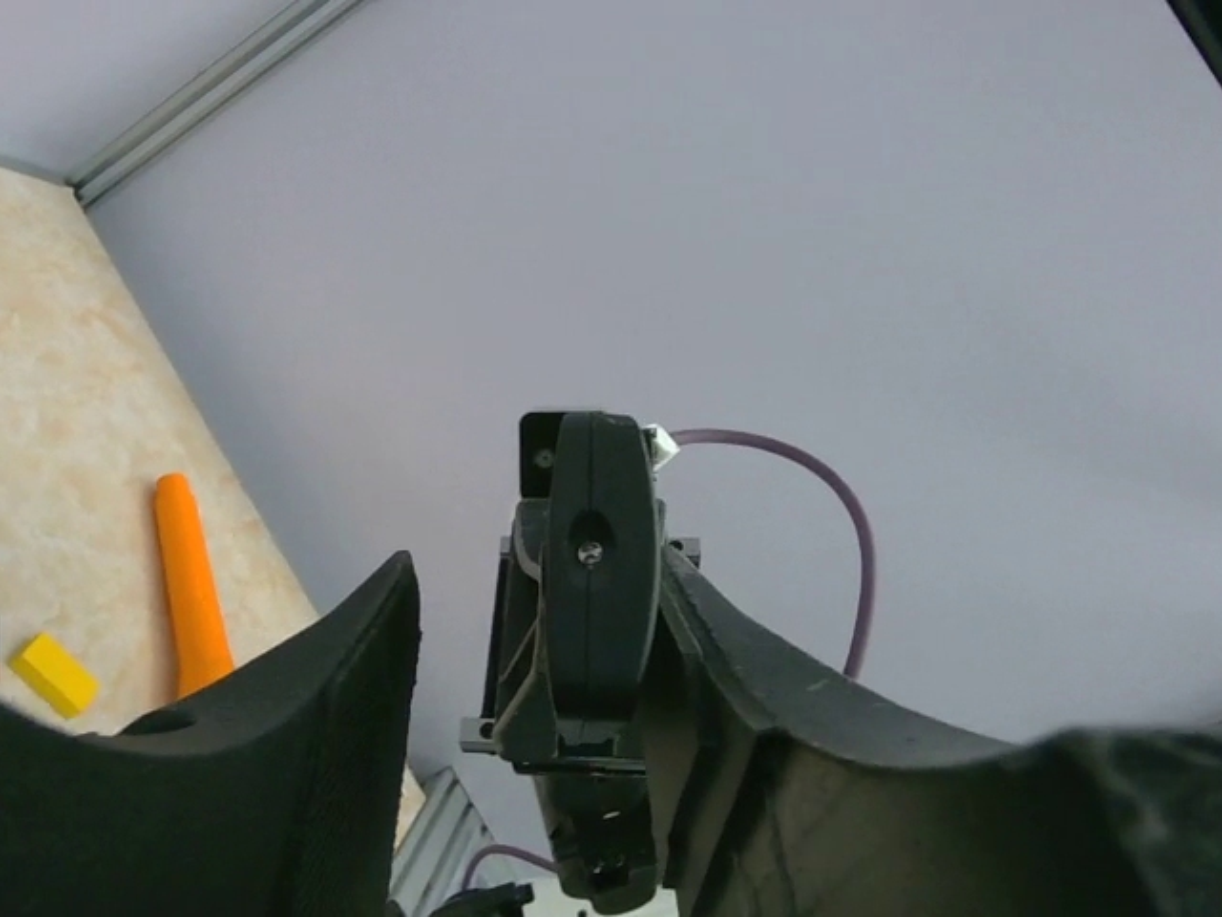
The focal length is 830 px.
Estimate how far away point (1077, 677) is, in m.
0.763
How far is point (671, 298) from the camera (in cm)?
78.7
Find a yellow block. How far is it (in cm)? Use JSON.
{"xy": [54, 673], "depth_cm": 49.3}
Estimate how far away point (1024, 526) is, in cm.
75.6
